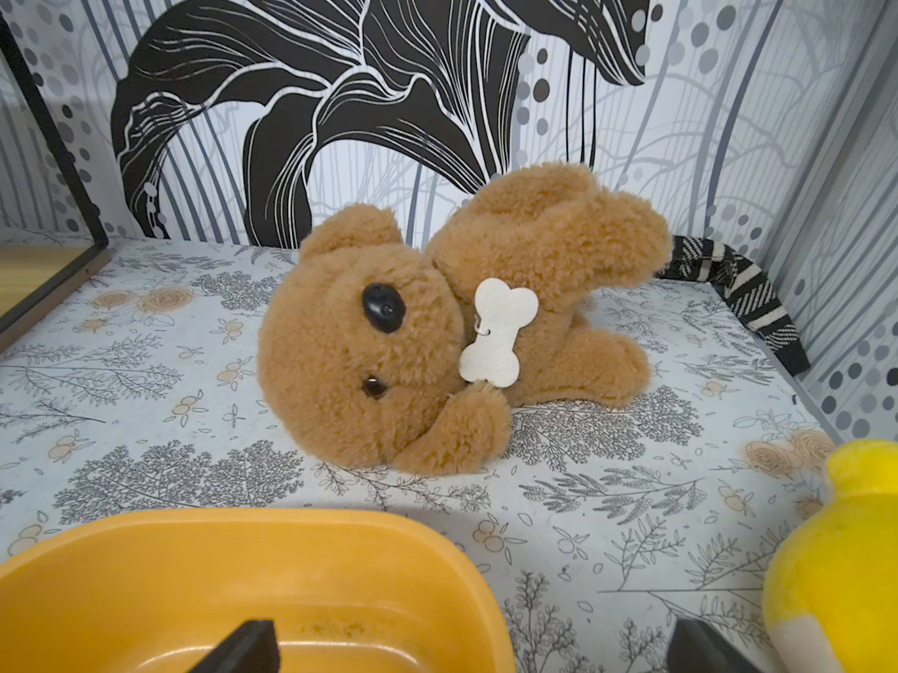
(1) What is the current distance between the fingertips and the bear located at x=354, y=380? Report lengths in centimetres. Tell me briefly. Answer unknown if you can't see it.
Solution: The bear located at x=354, y=380 is 13.3 centimetres away.
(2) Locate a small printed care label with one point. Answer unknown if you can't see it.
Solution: unknown
